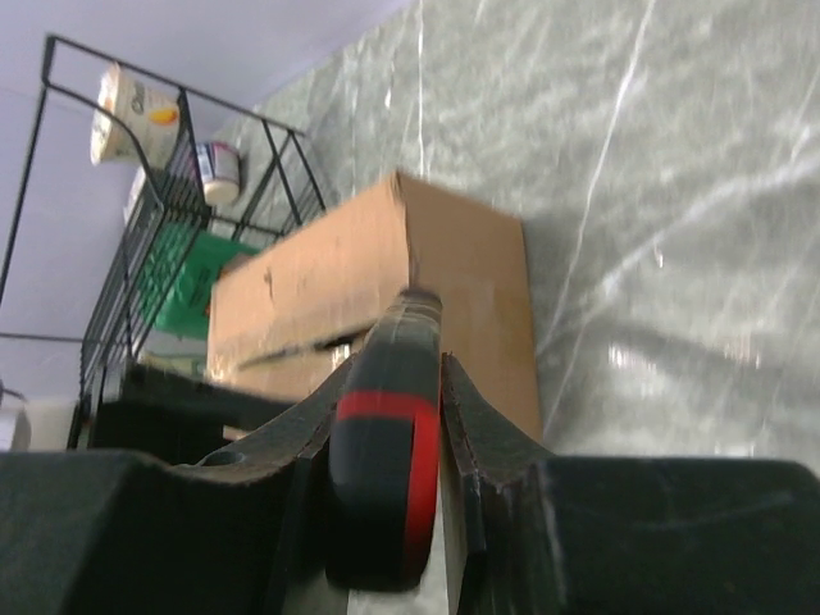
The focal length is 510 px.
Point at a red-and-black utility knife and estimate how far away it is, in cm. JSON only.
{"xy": [391, 554], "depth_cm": 8.6}
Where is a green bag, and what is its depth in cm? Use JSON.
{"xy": [214, 255], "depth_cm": 50.3}
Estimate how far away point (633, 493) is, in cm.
3.7
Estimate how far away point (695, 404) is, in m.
0.243
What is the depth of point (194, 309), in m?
0.487
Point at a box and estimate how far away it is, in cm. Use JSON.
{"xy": [326, 281], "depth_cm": 31.9}
